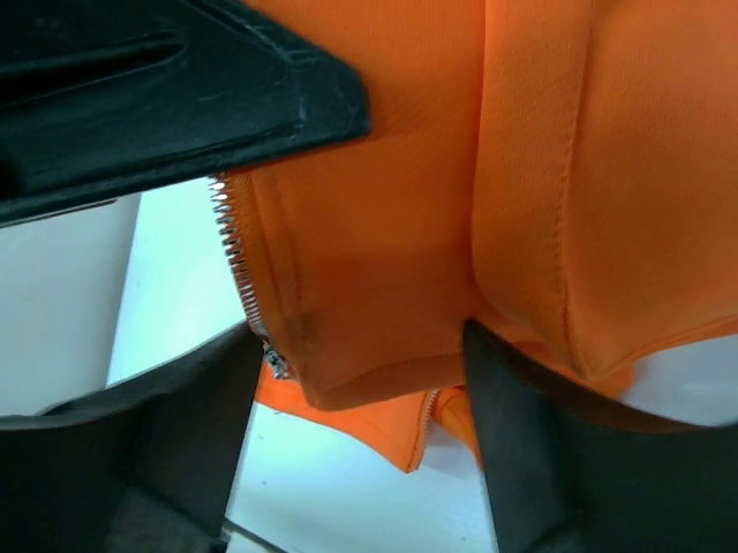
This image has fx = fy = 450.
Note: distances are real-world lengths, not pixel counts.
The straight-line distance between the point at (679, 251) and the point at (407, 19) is 99 mm.
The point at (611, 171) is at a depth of 114 mm.
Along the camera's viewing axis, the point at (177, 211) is 638 mm out.
